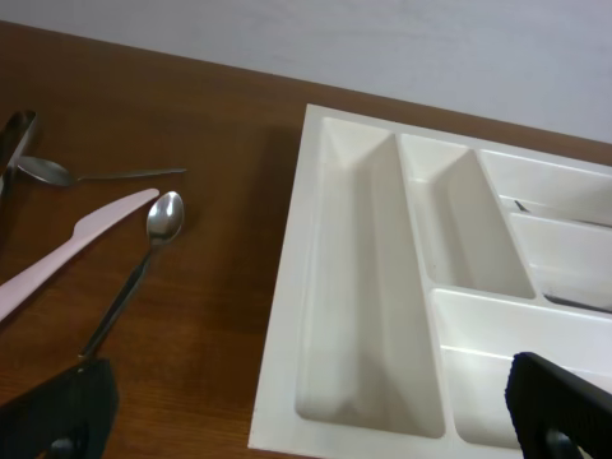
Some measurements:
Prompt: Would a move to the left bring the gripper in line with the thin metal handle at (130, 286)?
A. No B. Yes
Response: B

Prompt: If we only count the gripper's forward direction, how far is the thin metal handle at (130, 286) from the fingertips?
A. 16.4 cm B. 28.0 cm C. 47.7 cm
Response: A

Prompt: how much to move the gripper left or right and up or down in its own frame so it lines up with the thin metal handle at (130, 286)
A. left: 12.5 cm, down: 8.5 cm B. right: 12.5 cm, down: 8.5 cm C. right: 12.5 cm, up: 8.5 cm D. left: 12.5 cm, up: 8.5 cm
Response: A

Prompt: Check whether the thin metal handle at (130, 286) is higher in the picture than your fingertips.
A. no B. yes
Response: B

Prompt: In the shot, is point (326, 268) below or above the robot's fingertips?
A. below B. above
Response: B

